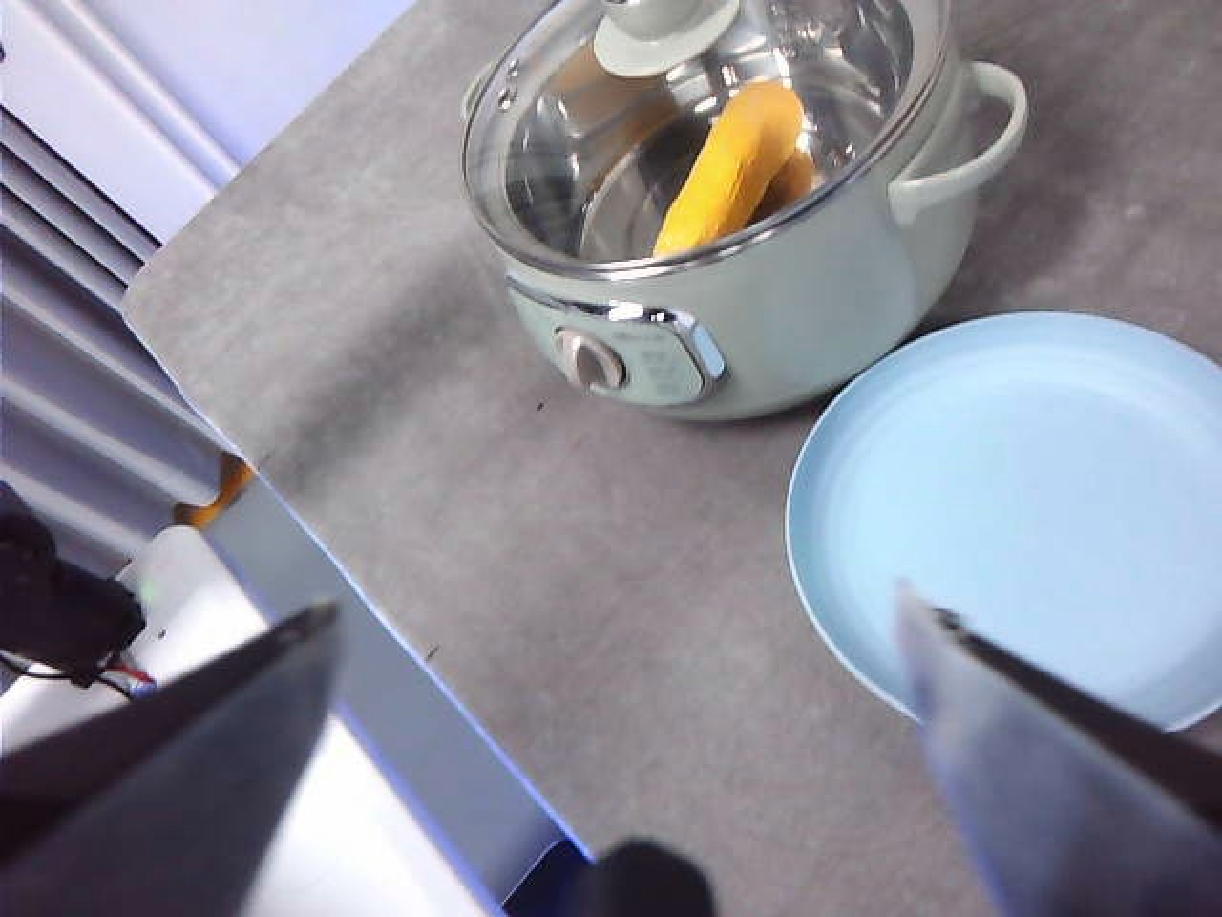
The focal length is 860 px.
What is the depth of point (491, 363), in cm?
55.9
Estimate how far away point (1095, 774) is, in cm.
8.8
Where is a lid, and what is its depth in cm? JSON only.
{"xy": [579, 153], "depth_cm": 49.4}
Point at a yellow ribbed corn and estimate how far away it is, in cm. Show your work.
Position in the image: (753, 138)
Endpoints: (698, 157), (762, 196)
Apparent size = √((762 - 698)² + (196 - 157)²) = 75 px
Actual size ≈ 3.9 cm
Distance from the camera = focal length × actual size / apparent size = 860 × 3.9 / 75 = 44.7 cm
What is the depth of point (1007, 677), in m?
0.106
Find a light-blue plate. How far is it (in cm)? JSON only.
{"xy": [1020, 467], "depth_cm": 39.2}
